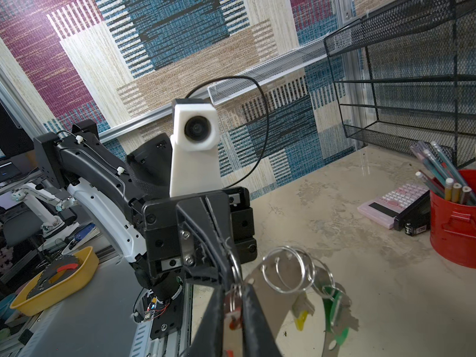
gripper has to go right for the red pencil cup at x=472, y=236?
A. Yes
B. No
A. Yes

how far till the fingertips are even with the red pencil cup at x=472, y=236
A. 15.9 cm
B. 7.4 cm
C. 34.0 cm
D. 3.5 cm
A. 15.9 cm

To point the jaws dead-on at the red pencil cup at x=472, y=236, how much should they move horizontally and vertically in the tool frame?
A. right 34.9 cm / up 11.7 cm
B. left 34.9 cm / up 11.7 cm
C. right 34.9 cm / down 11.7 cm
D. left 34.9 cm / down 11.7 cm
C. right 34.9 cm / down 11.7 cm

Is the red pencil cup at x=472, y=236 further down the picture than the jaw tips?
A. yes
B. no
B. no

